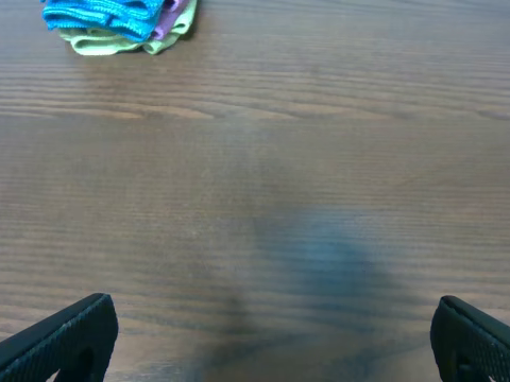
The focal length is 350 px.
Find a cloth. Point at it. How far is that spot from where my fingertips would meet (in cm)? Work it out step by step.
Where the fingertips would meet: at (267, 314), depth ≈ 9.5 cm
Cloth: at (123, 16), depth ≈ 31.7 cm
Forward = object depth − fingertip depth = 31.7 − 9.5 = 22.2 cm
Right of the fingertips ≈ -13.5 cm
Down from the fingertips ≈ -19.7 cm
Straight-line distance = √(forward² + right² + down²) = √(22.2² + (-13.5)² + (-19.7)²) = 32.6 cm
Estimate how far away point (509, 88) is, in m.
0.340
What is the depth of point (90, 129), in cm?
29.6
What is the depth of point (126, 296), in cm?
21.0
